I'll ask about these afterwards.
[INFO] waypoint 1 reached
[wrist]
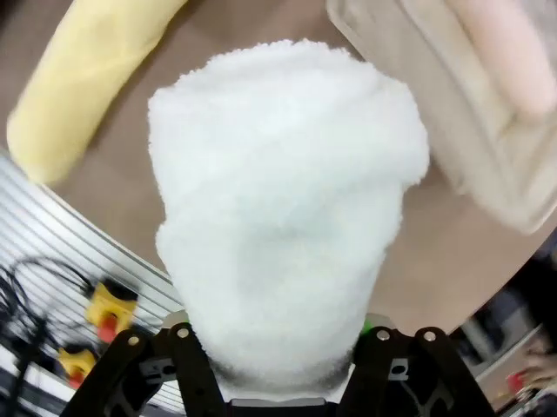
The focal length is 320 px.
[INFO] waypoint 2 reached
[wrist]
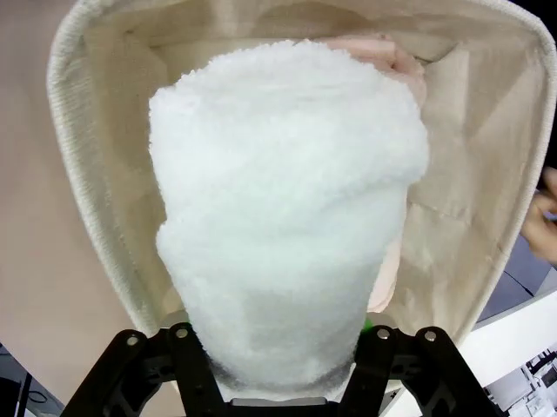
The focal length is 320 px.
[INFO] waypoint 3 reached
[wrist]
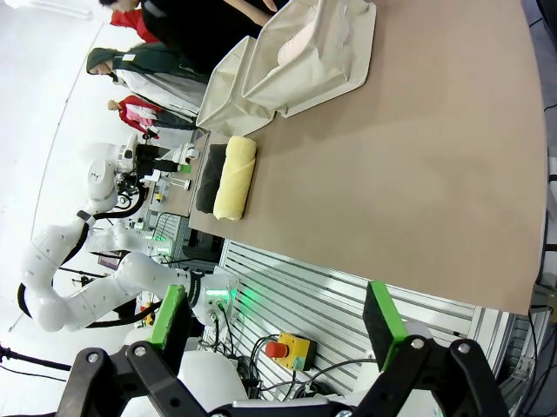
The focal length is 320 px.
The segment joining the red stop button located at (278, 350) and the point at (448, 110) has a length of 56.7 centimetres.
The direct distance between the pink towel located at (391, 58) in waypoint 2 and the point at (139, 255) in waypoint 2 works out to 16.4 centimetres.
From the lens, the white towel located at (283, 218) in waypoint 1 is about 7.2 centimetres away.
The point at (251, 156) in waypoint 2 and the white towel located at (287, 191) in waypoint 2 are 1.1 centimetres apart.
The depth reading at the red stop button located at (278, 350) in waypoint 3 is 64.8 centimetres.
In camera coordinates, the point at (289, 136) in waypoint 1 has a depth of 6.8 centimetres.
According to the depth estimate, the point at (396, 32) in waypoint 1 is 18.2 centimetres from the camera.
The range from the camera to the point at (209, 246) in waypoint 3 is 224.1 centimetres.
